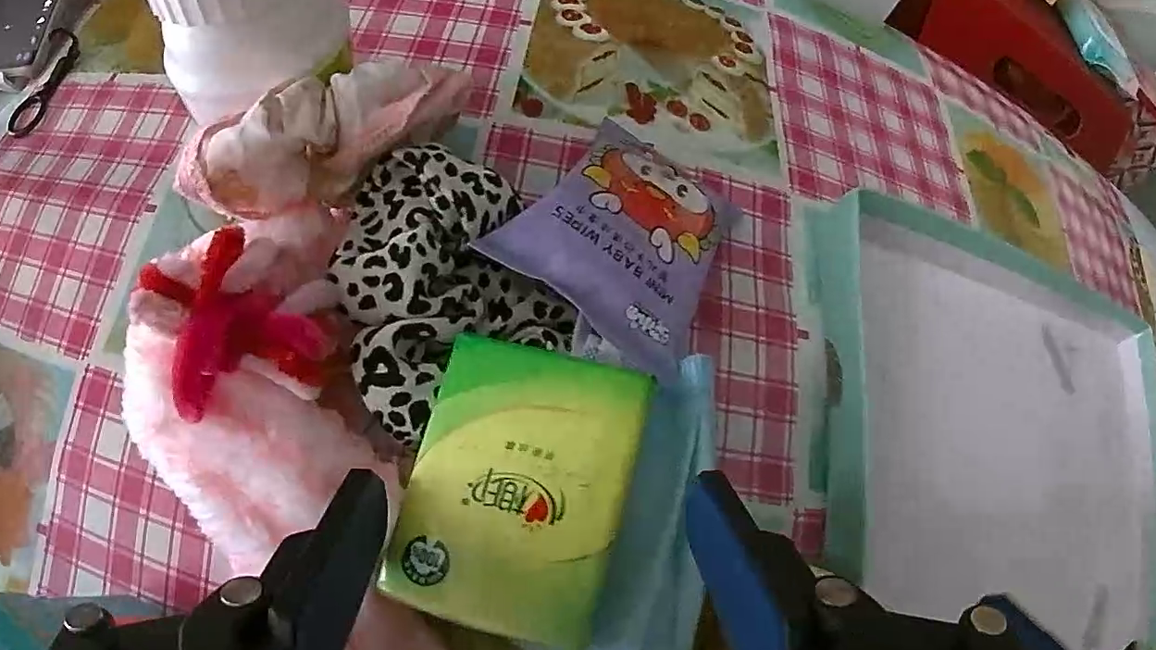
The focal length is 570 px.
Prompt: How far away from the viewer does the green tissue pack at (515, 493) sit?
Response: The depth is 0.114 m.

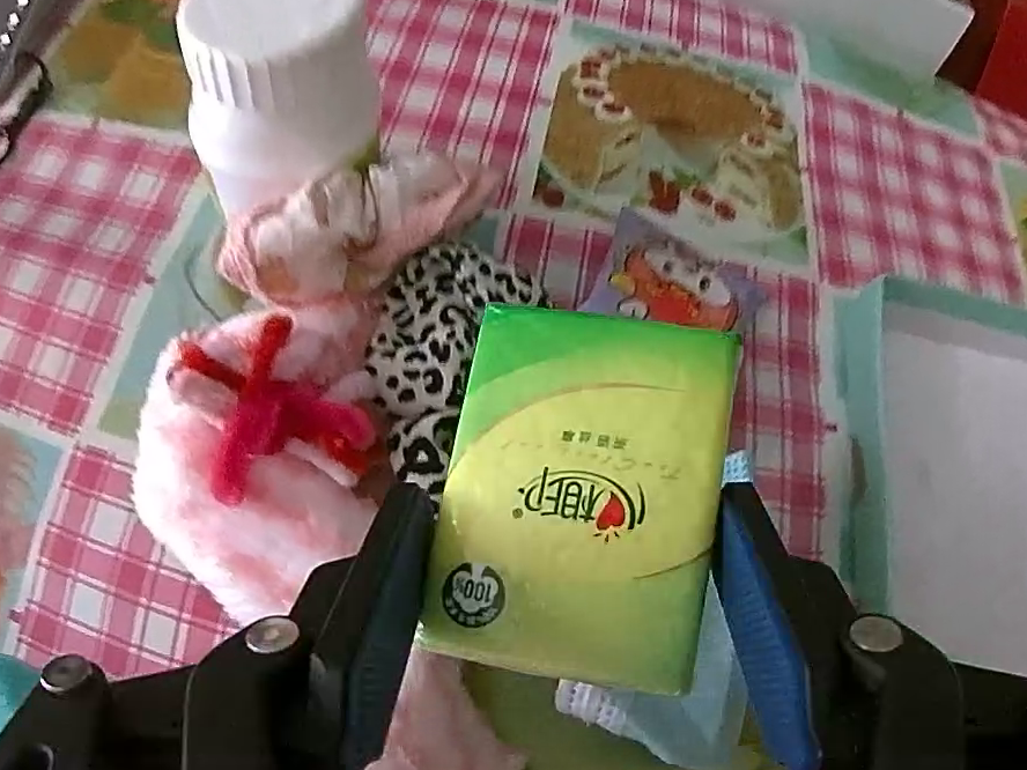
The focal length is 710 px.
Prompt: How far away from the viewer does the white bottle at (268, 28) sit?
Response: The depth is 0.151 m.

